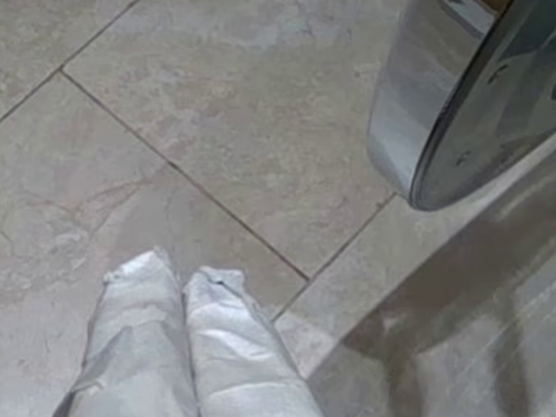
Estimate the camera's range to the spot at (36, 216). Use meters.
0.848 m
How far off is the spot at (170, 31) from whoever took this picture? Use meters.
0.964 m
Find the distance between the spot at (14, 300) and the camera. Use meters.
0.808 m
Between the spot at (36, 216) and the spot at (185, 231), what's the distance? Use meters.
0.143 m
i need the depth for the spot at (274, 241)
Use meters.
0.880 m
What is the depth value of the spot at (337, 243)? Use meters.
0.890 m
